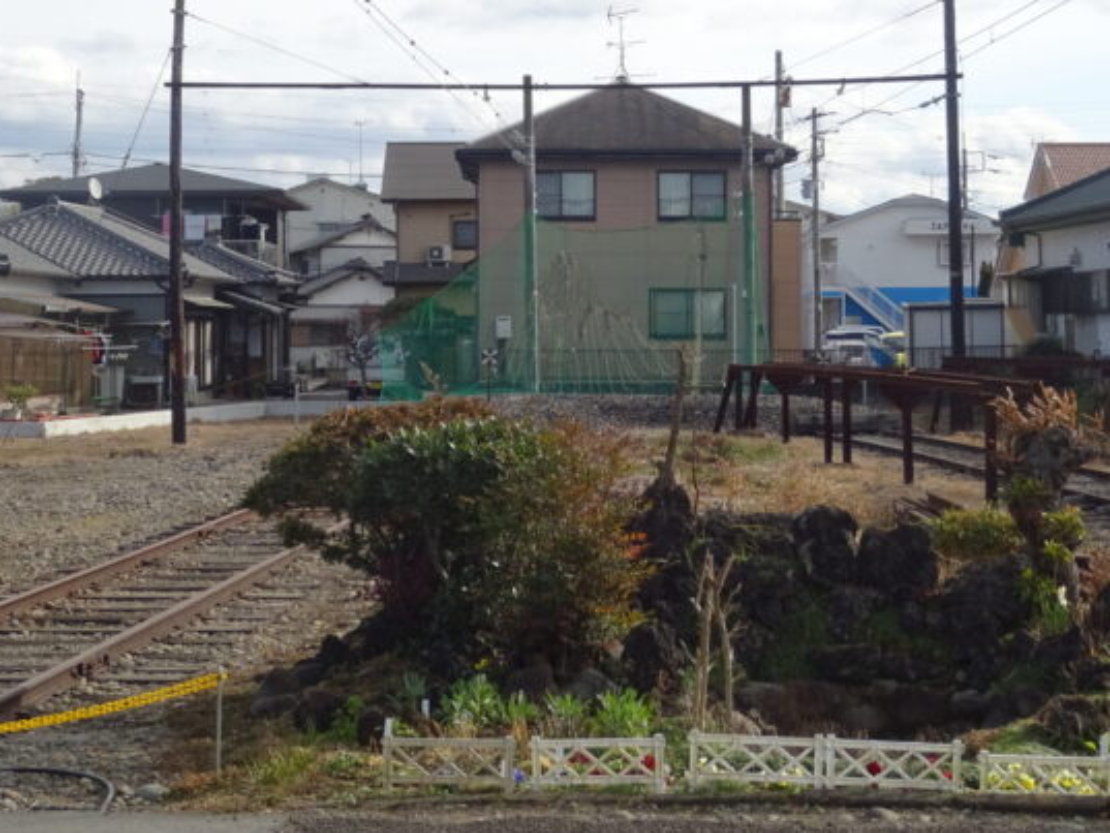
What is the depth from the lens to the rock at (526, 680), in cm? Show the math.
Edges: (503, 681), (555, 681)
True span parallel to the image plane ≈ 27.2 cm
Apparent span = 555 − 503 = 52 px
Focal length ≈ 1730 px
Depth = focal length × true span / apparent span = 1730 × 27.2 / 52 = 904.9 cm
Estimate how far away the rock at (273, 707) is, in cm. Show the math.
Edges: (251, 705), (295, 705)
True span parallel to the image plane ≈ 24.1 cm
Apparent span = 295 − 251 = 44 px
Depth = focal length × true span / apparent span = 1730 × 24.1 / 44 = 947.6 cm
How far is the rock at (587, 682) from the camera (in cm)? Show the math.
Edges: (568, 693), (610, 674)
True span parallel to the image plane ≈ 24.4 cm
Apparent span = √((610 − 568)² + (693 − 674)²) = 46 px
Depth = focal length × true span / apparent span = 1730 × 24.4 / 46 = 917.7 cm
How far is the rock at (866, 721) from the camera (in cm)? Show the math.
Edges: (839, 719), (888, 719)
True span parallel to the image plane ≈ 27.4 cm
Apparent span = 888 − 839 = 49 px
Depth = focal length × true span / apparent span = 1730 × 27.4 / 49 = 967.4 cm
